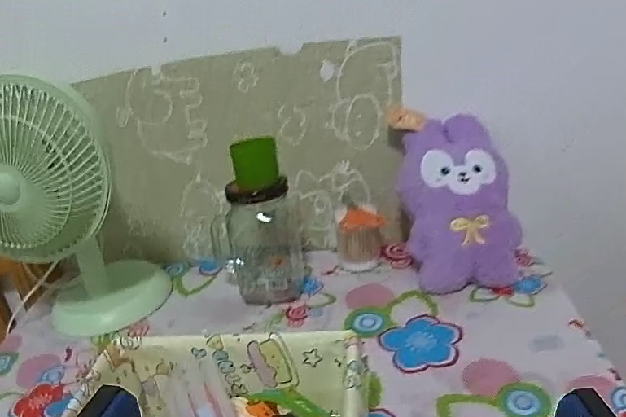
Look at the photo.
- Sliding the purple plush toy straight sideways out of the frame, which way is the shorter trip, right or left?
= right
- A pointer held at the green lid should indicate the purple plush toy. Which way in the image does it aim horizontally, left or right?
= right
